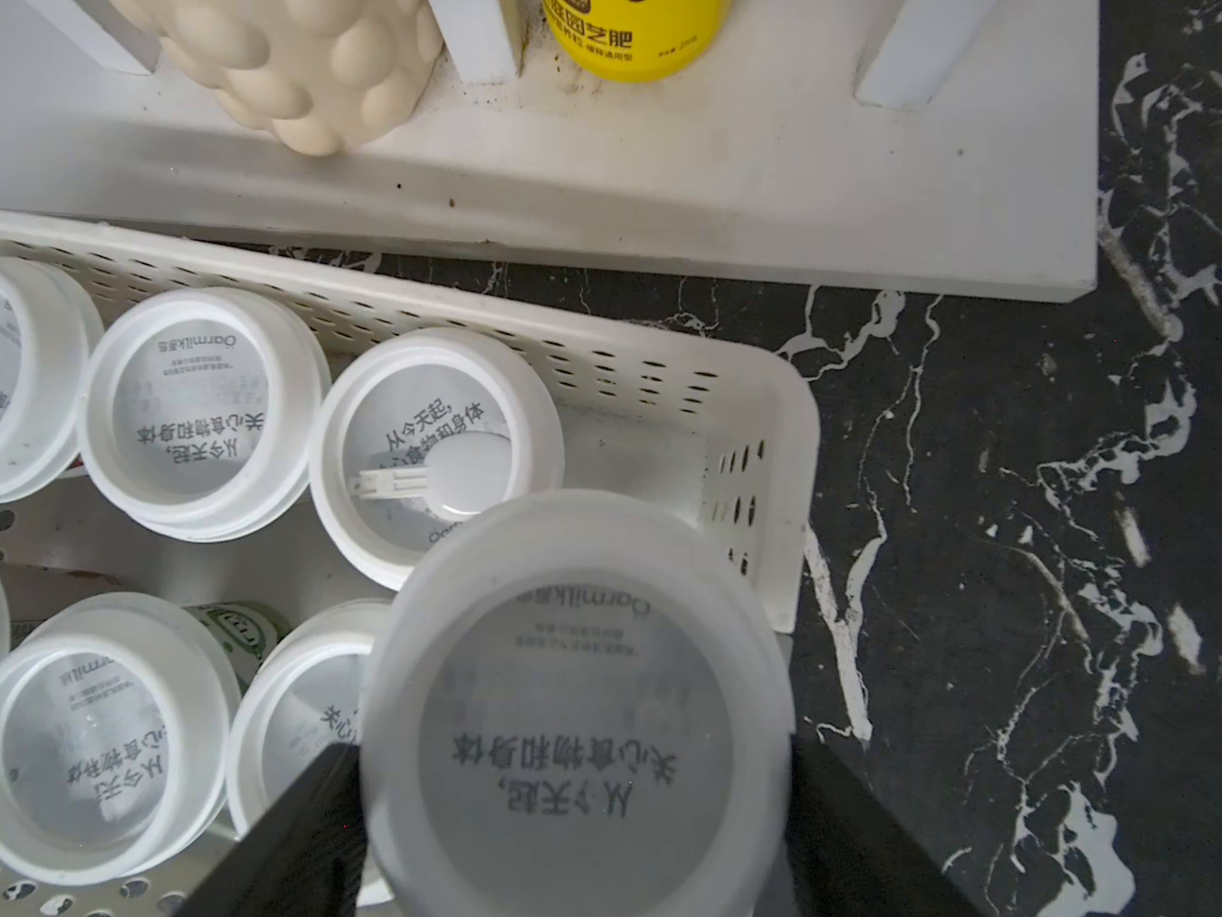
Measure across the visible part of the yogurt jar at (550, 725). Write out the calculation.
Actual size ≈ 5.9 cm
Edges: (363, 725), (793, 725)
Size in the image = 793 − 363 = 430 px
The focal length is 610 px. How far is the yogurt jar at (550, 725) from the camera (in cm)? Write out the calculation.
Depth = focal length × actual size ÷ size in the image = 610 × 5.9 ÷ 430 = 8.4 cm
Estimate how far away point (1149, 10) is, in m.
0.241
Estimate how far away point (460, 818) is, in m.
0.079
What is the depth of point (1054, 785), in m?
0.214
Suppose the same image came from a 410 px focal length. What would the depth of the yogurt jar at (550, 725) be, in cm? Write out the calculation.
Depth = focal length × actual size ÷ size in the image = 410 × 5.9 ÷ 430 = 5.6 cm
